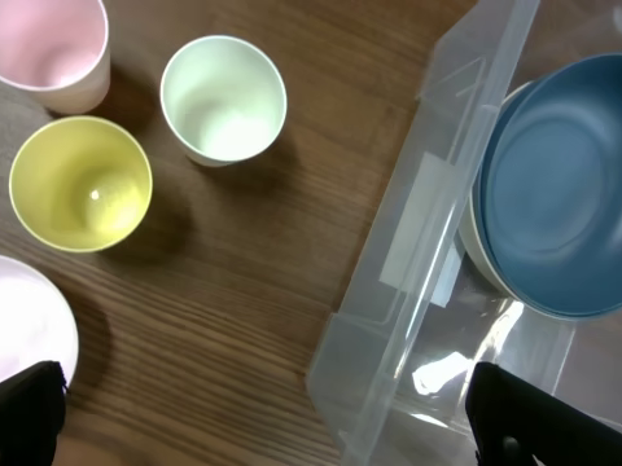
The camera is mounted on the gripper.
From the container at x=543, y=39 to the yellow cup at x=79, y=176: what is the 3D move in camera-relative left/right, up/down and forward/back?
A) 37.6 cm left; 12.7 cm up; 5.7 cm back
B) 37.6 cm left; 12.7 cm down; 5.7 cm back
C) 37.6 cm right; 12.7 cm up; 5.7 cm back
D) 37.6 cm right; 12.7 cm down; 5.7 cm back
B) 37.6 cm left; 12.7 cm down; 5.7 cm back

Which side of the jaws is the pink cup at x=33, y=39 on in the picture, left or right?
A) left
B) right
A) left

Choose up or down. In the frame, which way is the yellow cup at x=79, y=176 from the pink cup at x=33, y=39?
A) up
B) down
B) down

